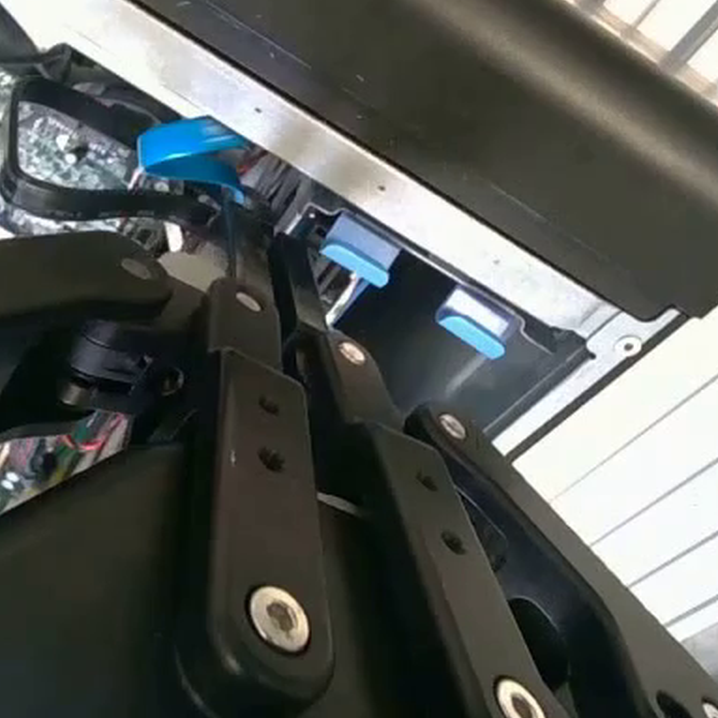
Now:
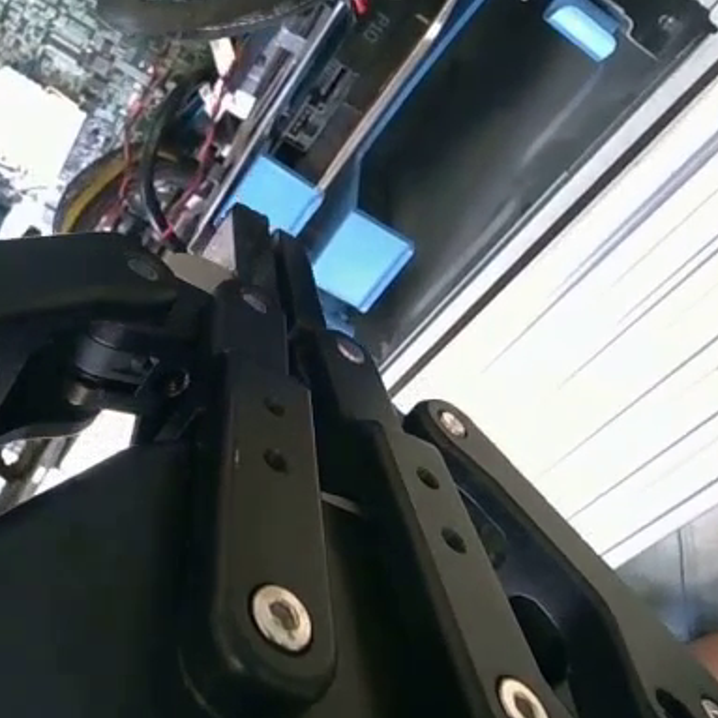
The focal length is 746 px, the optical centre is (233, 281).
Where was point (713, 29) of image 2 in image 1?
[591, 355]
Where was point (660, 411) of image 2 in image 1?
[636, 544]
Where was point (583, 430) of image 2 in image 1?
hidden
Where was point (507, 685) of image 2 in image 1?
on the gripper
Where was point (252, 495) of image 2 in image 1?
on the gripper
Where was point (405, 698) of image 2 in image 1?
on the gripper
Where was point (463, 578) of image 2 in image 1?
on the gripper
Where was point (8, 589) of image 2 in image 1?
on the gripper
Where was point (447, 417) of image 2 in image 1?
on the gripper
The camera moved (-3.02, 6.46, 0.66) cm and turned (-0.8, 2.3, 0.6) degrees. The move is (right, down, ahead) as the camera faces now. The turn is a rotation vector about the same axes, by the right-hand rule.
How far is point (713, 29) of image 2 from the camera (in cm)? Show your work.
In image 1: (591, 355)
Lens distortion: too large to triangulate
Estimated depth ≈ 15.2 cm
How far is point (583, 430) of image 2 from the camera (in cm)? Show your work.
In image 1: hidden, so can't triangulate
Estimated depth ≈ 42.1 cm
